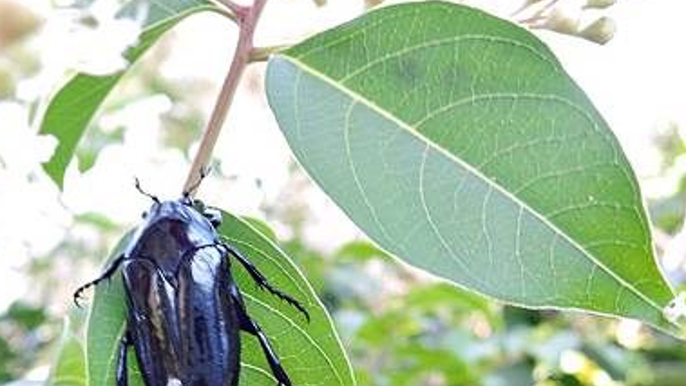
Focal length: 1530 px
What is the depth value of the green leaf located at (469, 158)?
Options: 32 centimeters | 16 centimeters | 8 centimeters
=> 16 centimeters
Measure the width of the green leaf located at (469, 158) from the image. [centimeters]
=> 3 centimeters
